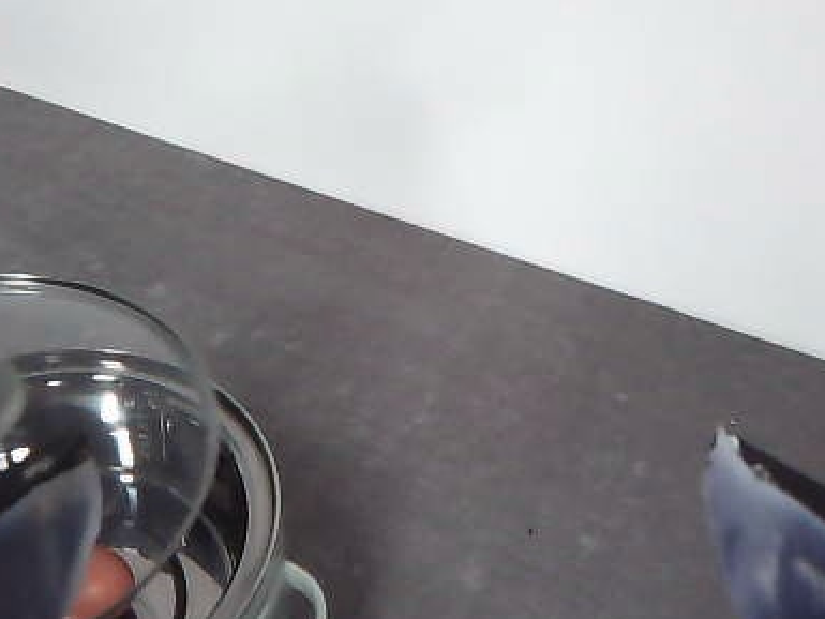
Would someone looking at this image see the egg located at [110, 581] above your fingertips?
No.

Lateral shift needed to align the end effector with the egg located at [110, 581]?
Left 0.148 meters.

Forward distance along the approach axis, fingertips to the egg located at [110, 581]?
0.284 meters.

